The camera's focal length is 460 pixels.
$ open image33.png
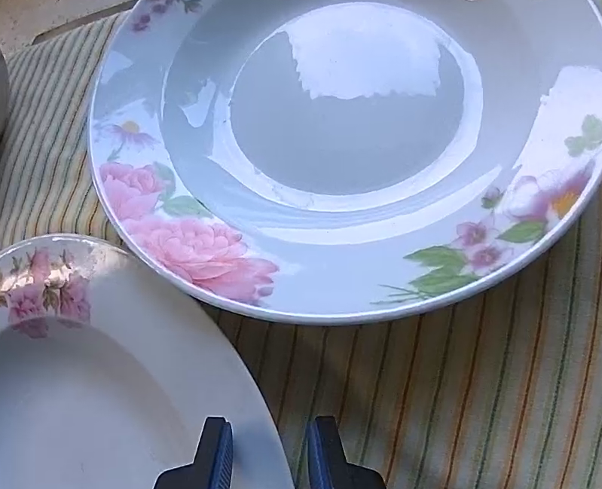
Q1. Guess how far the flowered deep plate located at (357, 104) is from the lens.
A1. About 0.162 m

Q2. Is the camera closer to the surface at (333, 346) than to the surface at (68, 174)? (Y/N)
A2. Y

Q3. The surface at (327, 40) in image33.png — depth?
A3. About 0.172 m

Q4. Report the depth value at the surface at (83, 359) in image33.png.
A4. About 0.152 m

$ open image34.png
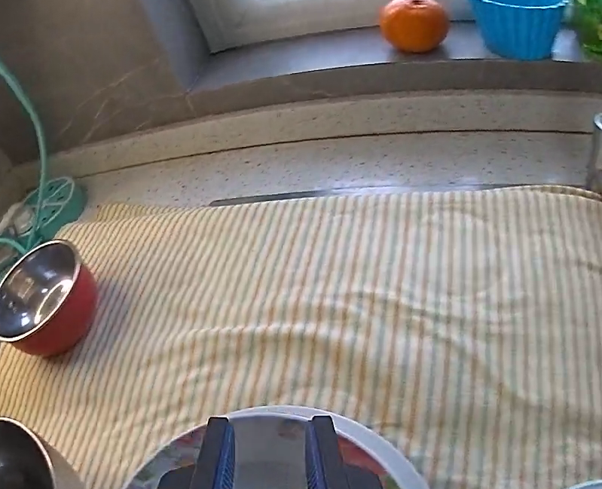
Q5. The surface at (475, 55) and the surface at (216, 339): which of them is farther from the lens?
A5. The surface at (475, 55)

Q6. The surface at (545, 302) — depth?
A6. About 0.304 m

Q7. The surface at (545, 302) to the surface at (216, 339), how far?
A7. About 0.249 m

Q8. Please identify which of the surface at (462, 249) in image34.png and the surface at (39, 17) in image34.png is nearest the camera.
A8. The surface at (462, 249) in image34.png

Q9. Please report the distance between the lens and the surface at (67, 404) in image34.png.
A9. About 0.343 m

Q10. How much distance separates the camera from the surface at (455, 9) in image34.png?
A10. About 0.514 m

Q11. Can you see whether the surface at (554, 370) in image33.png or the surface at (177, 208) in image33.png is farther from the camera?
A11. The surface at (177, 208) in image33.png

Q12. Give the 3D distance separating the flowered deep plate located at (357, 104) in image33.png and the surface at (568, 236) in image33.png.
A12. About 0.085 m

